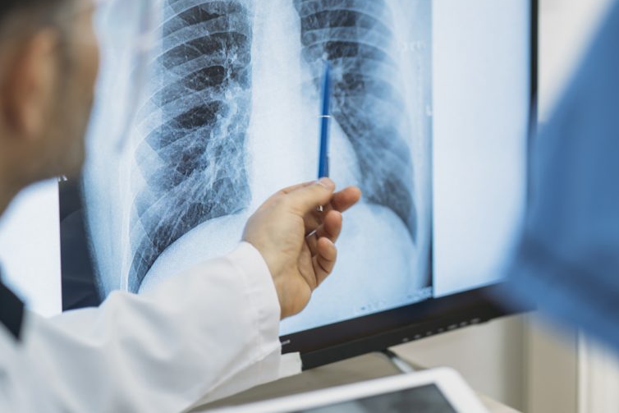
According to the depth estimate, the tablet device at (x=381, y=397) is 4.1 ft from the camera.
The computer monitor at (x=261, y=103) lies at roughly 4.5 ft from the camera.
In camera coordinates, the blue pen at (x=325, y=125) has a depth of 4.5 ft.
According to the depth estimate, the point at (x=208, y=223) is 4.5 ft from the camera.
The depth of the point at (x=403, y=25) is 4.7 ft.
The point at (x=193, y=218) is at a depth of 4.4 ft.
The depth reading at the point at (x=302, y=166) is 4.6 ft.
